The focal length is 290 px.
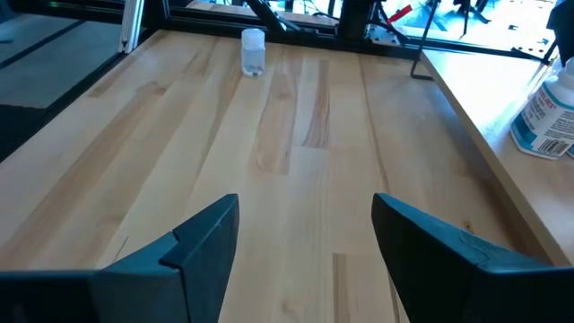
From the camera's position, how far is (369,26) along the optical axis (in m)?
0.527

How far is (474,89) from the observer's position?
36.9 centimetres

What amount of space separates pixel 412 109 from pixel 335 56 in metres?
0.179

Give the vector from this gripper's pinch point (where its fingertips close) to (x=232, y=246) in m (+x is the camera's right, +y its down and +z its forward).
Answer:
(-0.028, 0.009, -0.014)

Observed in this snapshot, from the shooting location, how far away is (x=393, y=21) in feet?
1.767

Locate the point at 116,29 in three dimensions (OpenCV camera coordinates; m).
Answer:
(-0.304, -0.236, 0.517)

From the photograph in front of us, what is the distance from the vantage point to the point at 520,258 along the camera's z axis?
0.204ft

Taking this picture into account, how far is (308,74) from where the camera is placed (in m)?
0.460

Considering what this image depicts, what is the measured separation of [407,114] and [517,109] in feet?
0.395

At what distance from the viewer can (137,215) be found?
0.247m

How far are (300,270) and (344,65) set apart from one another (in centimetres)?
37.4

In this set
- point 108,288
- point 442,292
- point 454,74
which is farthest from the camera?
point 454,74

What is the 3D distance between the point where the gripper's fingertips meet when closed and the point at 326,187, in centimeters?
18.2

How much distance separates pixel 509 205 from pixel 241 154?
0.891 ft

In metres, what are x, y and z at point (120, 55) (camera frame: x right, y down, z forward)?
(-0.260, -0.167, 0.454)

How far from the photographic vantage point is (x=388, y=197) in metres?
0.100

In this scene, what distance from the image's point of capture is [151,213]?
0.250 metres

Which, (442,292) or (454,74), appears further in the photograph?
(454,74)

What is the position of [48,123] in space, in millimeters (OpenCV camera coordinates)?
(-264, -43, 322)

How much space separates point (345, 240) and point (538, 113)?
208mm

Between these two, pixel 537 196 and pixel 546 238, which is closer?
pixel 546 238

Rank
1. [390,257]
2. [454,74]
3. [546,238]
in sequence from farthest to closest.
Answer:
[454,74] > [546,238] > [390,257]

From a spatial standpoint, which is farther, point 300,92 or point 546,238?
point 300,92

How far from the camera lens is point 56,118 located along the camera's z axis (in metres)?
0.329

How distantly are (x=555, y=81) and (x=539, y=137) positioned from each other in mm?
49

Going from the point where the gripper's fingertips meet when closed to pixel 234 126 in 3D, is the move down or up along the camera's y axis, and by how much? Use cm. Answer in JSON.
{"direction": "up", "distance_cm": 6.1}

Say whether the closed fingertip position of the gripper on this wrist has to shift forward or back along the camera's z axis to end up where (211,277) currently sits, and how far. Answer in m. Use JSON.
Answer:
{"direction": "back", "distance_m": 0.033}
